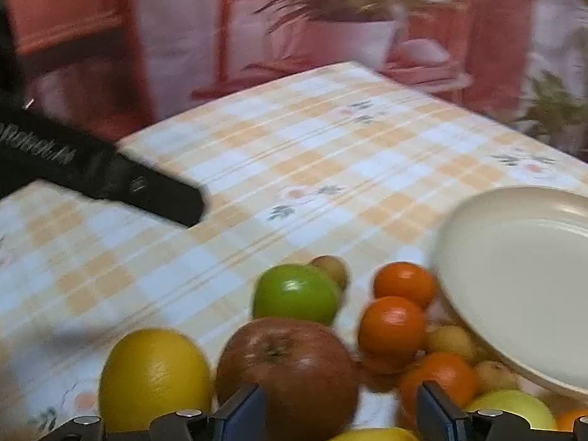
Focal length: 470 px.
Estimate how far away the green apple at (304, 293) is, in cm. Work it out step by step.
True size ≈ 4.4 cm
Edge pixels: (255, 289), (340, 297)
Size in the image = √((340 − 255)² + (297 − 289)²) = 85 px
Depth = focal length × true size ÷ size in the image = 470 × 4.4 ÷ 85 = 24.3 cm
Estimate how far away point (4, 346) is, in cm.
25.1
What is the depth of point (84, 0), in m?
0.514
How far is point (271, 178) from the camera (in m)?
0.393
